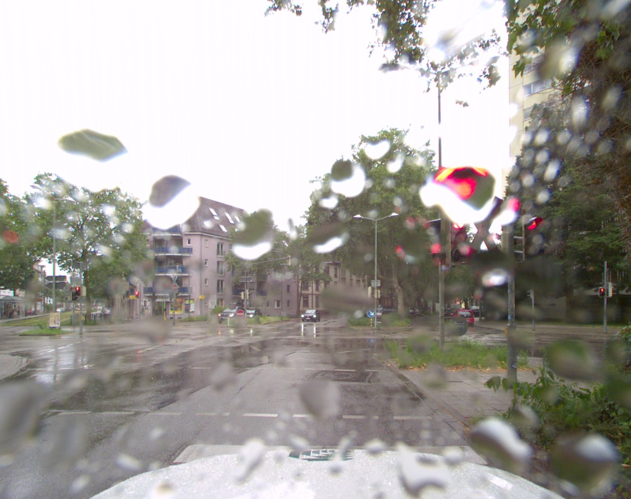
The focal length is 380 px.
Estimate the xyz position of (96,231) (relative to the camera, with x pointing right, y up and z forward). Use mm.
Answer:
(-22685, 1703, 39965)

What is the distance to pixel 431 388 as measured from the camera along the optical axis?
6.60 meters

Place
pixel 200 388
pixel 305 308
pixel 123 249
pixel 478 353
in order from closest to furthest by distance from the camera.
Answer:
pixel 200 388, pixel 478 353, pixel 123 249, pixel 305 308

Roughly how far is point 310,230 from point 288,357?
83.2ft

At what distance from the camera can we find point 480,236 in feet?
23.4

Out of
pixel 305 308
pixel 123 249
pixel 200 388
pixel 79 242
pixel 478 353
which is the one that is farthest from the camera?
pixel 305 308

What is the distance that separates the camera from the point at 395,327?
2679 centimetres

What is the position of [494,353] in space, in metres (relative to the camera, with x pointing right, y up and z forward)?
(4.70, -2.71, 9.76)

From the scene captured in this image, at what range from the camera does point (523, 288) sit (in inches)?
1548

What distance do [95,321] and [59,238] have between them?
8.51m

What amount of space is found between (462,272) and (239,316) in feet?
80.9

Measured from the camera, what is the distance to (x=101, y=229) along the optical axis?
3506 cm

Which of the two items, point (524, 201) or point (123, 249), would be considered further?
point (123, 249)

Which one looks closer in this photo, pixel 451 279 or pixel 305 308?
pixel 451 279

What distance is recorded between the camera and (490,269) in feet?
23.1

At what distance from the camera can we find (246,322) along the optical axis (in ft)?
106

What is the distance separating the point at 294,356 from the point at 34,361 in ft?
26.6

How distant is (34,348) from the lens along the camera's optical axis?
14.3 m

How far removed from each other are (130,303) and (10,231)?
1093 inches

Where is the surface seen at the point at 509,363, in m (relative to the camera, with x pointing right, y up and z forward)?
(4.73, -2.76, 9.05)

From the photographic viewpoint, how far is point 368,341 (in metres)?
27.0

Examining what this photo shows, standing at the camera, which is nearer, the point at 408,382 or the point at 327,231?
the point at 408,382

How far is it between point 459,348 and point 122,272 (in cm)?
3191
